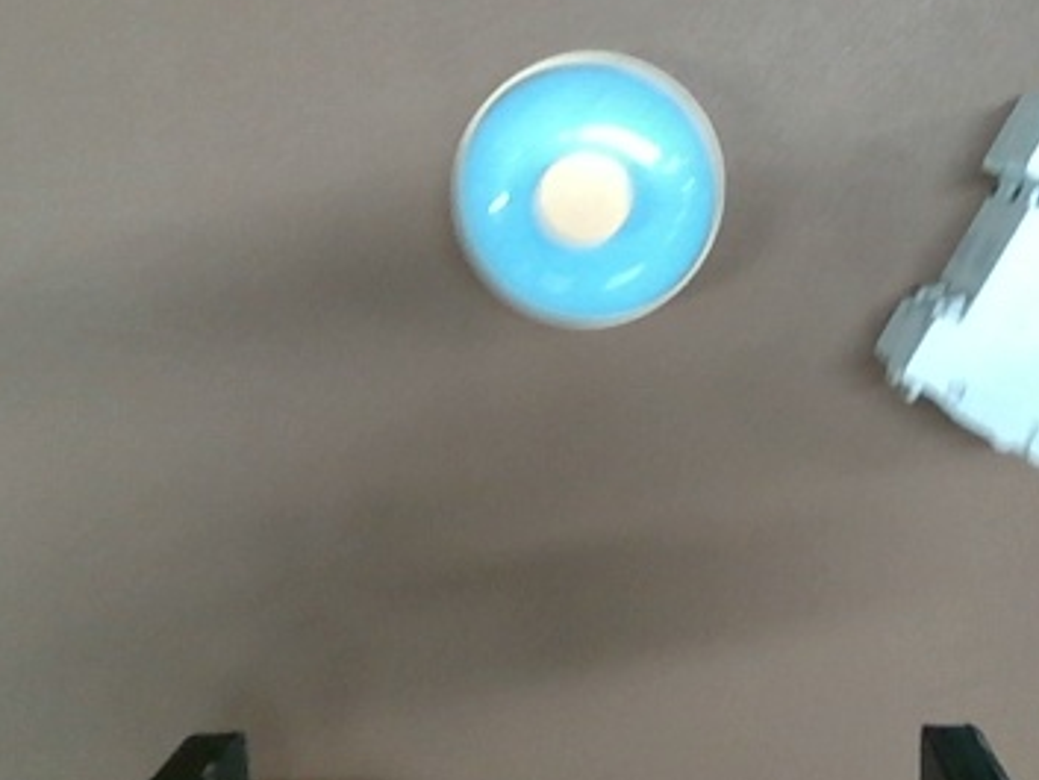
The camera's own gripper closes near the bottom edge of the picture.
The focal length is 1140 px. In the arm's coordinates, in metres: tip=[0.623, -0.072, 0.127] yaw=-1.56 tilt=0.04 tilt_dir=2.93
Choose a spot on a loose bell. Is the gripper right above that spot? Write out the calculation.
Loose bell: at (587, 195)
Going straight down, the gripper lands at: (616, 490)
Offset right in the image: about -0.003 m
Offset up in the image: about 0.077 m
Image right, in the arm's axes = (cos(yaw), sin(yaw)) = (cos(-1.56), sin(-1.56)) = (0.011, -1.000)
Image up, in the arm's axes = (-sin(yaw), cos(yaw)) = (1.000, 0.011)
Move = offset right * image right + offset up * image up = -0.003 * (0.011, -1.000) + 0.077 * (1.000, 0.011) = (0.077, 0.004) m
Target = tip + move = (0.623, -0.072) + (0.077, 0.004) = (0.700, -0.068) m
Distance to move = sqrt(0.077^2 + 0.004^2) = 0.077 m
Lined up (within 0.02 m)? 0.077 >= 0.02, so no
